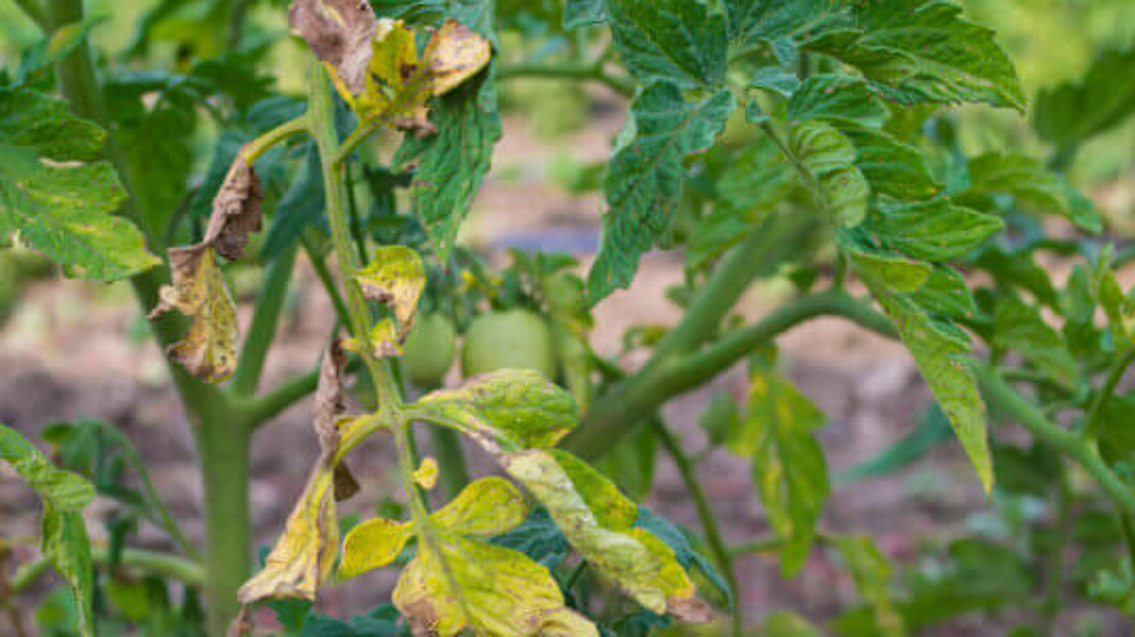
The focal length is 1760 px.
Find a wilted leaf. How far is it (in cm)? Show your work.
Location: (651, 176)
Edge pixels: (596, 301), (704, 7)
Size in pixels = √((704 − 596)² + (301 − 7)²) = 313 px
True size ≈ 10.3 cm
Distance = focal length × true size / size in pixels = 1760 × 10.3 / 313 = 57.9 cm
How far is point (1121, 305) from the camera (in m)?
0.70
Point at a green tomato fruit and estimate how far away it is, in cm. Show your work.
Location: (509, 343)
Edge pixels: (464, 343), (551, 343)
Size in pixels = 551 − 464 = 87 px
True size ≈ 3.8 cm
Distance = focal length × true size / size in pixels = 1760 × 3.8 / 87 = 76.9 cm
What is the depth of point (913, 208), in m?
0.58
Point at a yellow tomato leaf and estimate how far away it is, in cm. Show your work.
Location: (608, 532)
Edge pixels: (511, 453), (706, 621)
Size in pixels = √((706 − 511)² + (621 − 453)²) = 257 px
True size ≈ 7.7 cm
Distance = focal length × true size / size in pixels = 1760 × 7.7 / 257 = 52.7 cm
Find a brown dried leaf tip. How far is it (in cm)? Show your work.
Location: (210, 282)
Edge pixels: (193, 373), (240, 159)
Size in pixels = √((240 − 193)² + (373 − 159)²) = 219 px
True size ≈ 7.2 cm
Distance = focal length × true size / size in pixels = 1760 × 7.2 / 219 = 57.9 cm
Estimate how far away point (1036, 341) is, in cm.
75.1
